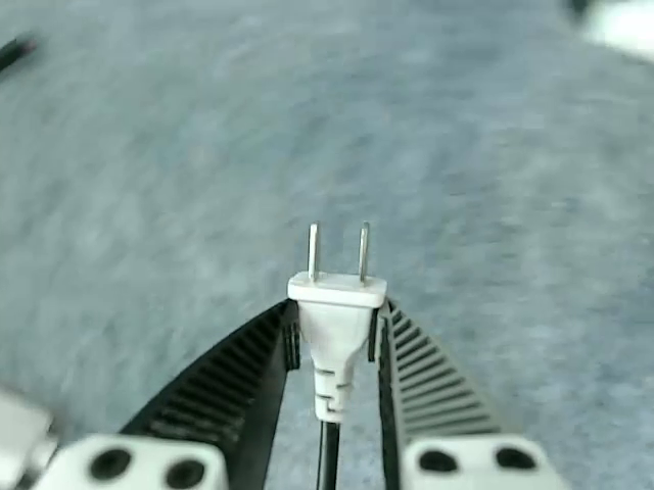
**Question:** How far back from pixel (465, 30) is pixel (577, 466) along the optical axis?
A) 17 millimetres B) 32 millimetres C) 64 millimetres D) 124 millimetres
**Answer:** C

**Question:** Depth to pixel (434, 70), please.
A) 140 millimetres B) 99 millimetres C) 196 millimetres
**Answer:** A

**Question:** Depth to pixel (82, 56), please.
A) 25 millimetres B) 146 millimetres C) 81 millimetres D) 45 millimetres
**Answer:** B

